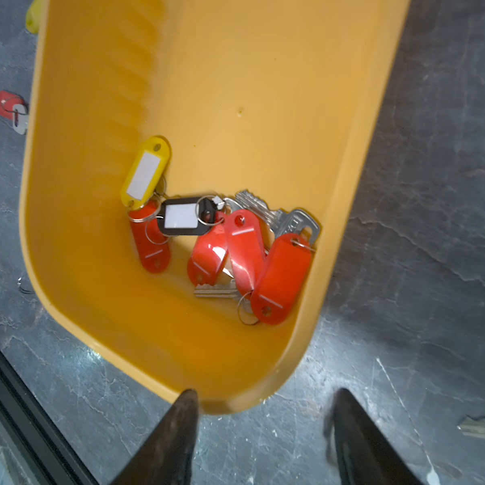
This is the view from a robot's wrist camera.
Turned upside down, would this picture show the yellow-tagged key at [153, 157] on the gripper's left? No
If the wrist camera rolled 180 degrees about its lens axis, on which side of the yellow-tagged key at [153, 157] would the red-tagged key at [288, 260] appear, left or right? Left
If I'm looking into the lens and want the red-tagged key at [288, 260] moved next to the black-tagged key at [178, 221], do I move it to my right or left? Right
Once the picture is rotated 180 degrees, which would have the larger top-origin y pixel value, the red-tagged key at [288, 260] or the yellow-tagged key at [153, 157]? The yellow-tagged key
